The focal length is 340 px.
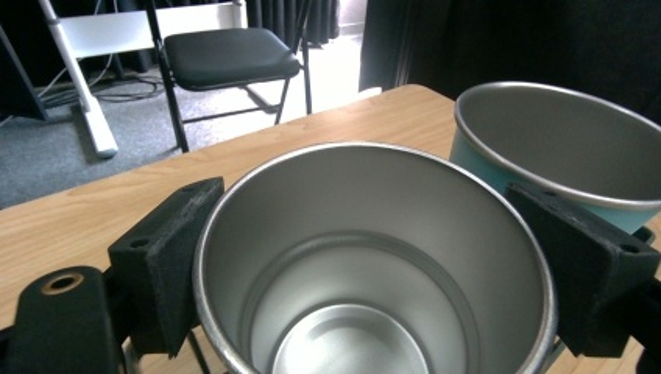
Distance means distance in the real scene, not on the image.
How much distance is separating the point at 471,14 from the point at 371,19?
392 millimetres

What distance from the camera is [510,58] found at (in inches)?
47.10

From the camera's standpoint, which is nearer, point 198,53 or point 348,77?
point 198,53

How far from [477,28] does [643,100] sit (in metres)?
0.602

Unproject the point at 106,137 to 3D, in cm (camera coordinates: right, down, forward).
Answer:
(-88.5, -19.6, 132.9)

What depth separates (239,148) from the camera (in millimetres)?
377

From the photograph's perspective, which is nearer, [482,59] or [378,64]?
[482,59]

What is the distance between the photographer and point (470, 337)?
0.089 metres

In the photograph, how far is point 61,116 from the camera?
4.911ft

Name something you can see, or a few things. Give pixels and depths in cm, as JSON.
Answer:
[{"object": "open silver cup", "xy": [373, 265], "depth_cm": 11.1}]

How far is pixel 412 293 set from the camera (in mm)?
107

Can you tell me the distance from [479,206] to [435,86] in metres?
1.610

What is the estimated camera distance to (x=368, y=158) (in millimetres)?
94

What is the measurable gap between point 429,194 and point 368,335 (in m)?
0.052

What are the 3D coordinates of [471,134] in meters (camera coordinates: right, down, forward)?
(0.051, -0.019, 0.123)

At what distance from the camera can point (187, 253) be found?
0.248 feet

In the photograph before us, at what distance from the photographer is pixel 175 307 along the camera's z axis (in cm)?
7.0

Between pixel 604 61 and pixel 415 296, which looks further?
pixel 604 61
